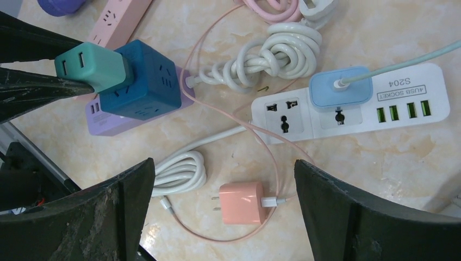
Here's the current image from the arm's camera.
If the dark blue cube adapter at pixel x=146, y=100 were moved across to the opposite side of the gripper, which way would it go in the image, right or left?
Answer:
right
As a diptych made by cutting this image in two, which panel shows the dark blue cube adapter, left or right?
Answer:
left
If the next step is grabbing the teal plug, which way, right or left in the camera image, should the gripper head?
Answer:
left
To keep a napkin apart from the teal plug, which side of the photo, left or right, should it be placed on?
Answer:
right
